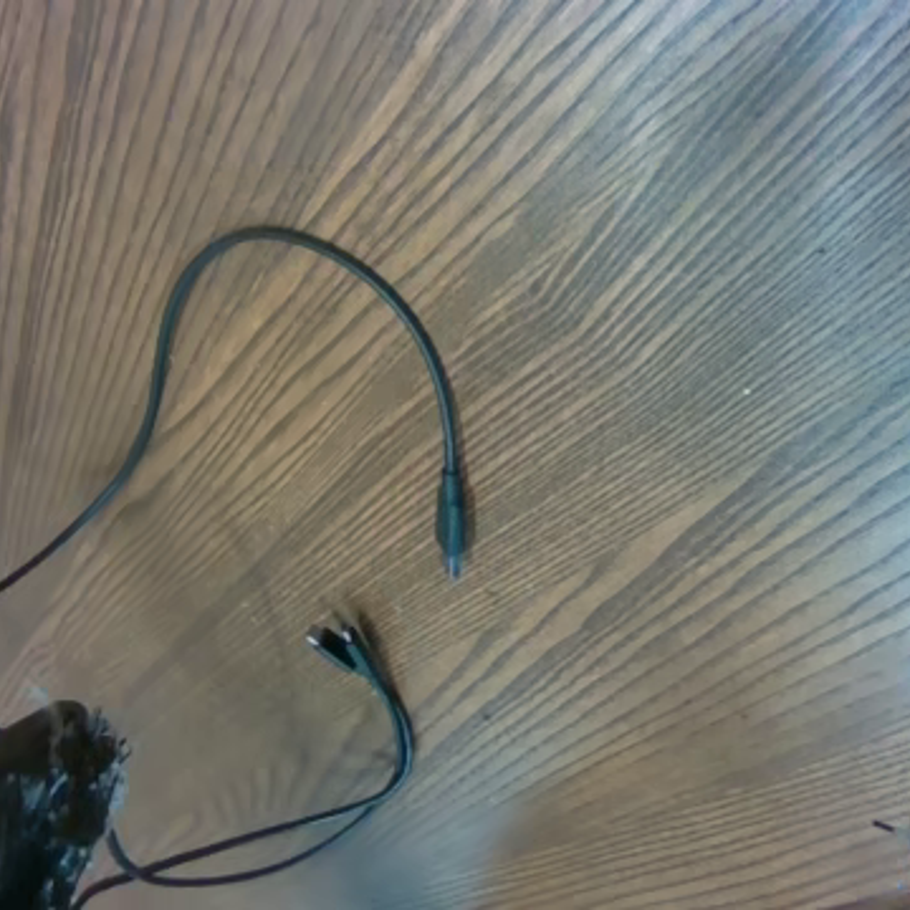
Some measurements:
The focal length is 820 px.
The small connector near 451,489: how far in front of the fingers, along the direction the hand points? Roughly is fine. 21 centimetres
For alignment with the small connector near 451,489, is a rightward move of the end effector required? no
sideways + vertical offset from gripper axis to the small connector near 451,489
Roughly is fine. 3 centimetres to the left and 7 centimetres down
